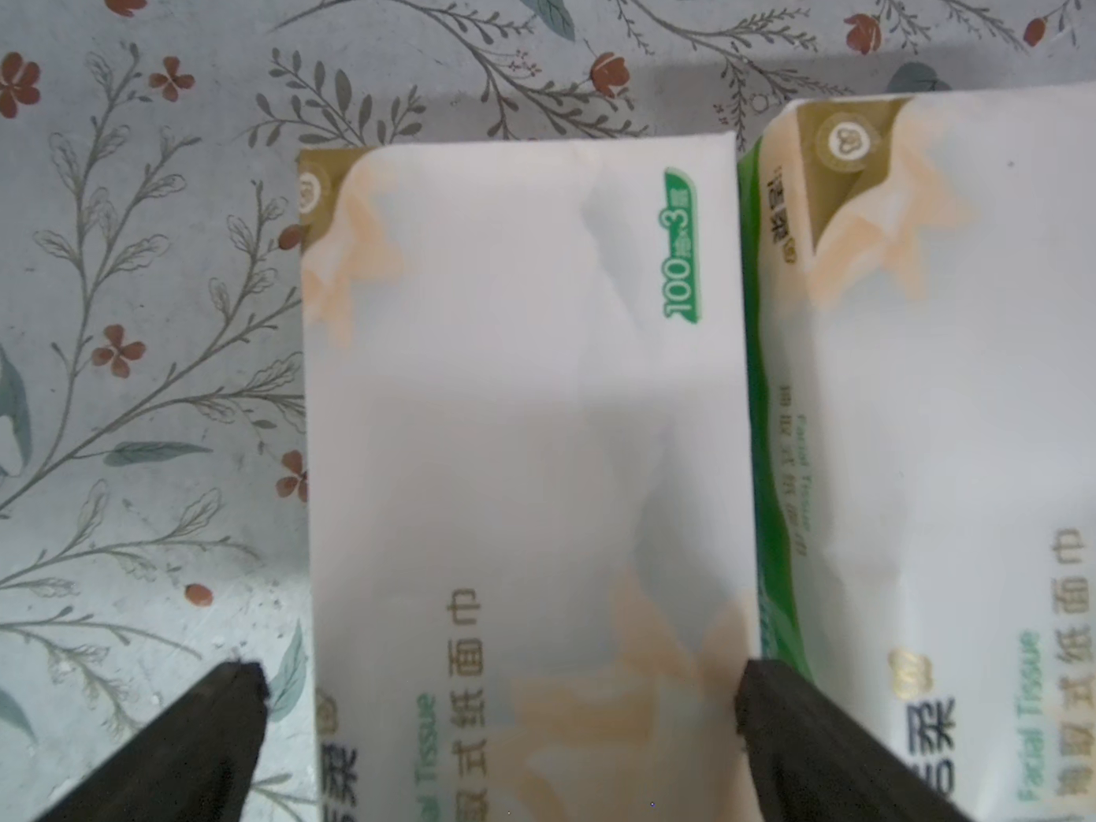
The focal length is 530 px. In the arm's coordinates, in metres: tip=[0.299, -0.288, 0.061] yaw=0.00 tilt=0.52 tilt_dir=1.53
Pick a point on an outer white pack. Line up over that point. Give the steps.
Outer white pack: at (1017, 576)
Going straight down, the gripper lands at: (515, 688)
Offset right in the picture ≈ 0.086 m
Offset up in the picture ≈ 0.020 m
Picture right, in the arm's axes = (cos(yaw), sin(yaw)) = (cos(0.00), sin(0.00)) = (1.000, 0.000)
Picture up, in the arm's axes = (-sin(yaw), cos(yaw)) = (0.000, 1.000)
Move = offset right × picture right + offset up × picture up = 0.086 × (1.000, 0.000) + 0.020 × (0.000, 1.000) = (0.086, 0.020) m
Target = tip + move = (0.299, -0.288) + (0.086, 0.020) = (0.385, -0.268) m
Distance to move = √(0.086² + 0.020²) = 0.088 m
Lined up already (within 0.02 m)? 0.088 ≥ 0.02, so no
